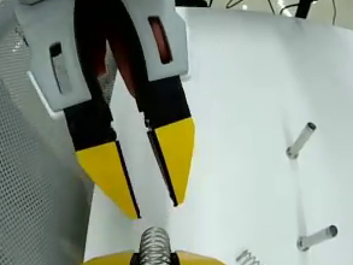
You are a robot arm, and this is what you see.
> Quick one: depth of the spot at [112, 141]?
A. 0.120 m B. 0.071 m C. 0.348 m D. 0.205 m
A.
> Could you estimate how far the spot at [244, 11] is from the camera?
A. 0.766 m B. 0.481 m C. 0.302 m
B.
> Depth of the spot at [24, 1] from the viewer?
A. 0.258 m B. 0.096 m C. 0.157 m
B.
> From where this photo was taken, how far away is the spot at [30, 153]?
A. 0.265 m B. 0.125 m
A.
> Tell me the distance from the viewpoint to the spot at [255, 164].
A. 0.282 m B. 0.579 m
A.
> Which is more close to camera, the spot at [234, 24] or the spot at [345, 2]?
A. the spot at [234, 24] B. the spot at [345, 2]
A.
